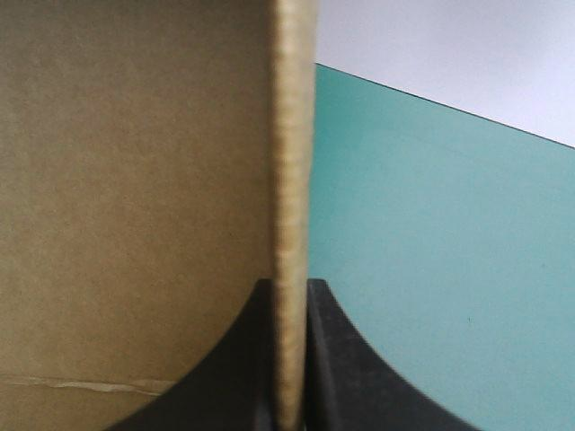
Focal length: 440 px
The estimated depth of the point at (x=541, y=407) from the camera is 35.8 cm.
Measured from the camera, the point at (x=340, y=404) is 6.6 cm away.
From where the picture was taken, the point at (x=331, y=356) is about 8.2 cm away.
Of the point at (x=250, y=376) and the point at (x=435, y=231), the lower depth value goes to the point at (x=250, y=376).
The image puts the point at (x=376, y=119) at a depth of 49.3 cm.
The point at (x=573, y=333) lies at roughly 38.1 cm from the camera.
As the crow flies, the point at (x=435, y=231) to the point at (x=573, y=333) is 13.9 cm.
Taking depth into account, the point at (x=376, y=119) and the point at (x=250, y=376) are 44.7 cm apart.
